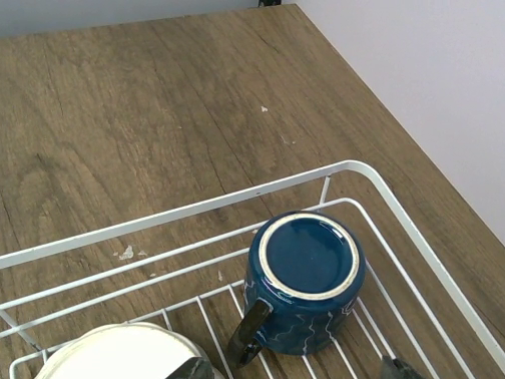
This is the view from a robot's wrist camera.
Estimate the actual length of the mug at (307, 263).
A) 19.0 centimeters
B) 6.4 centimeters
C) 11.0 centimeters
C
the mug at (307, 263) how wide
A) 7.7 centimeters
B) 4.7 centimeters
A
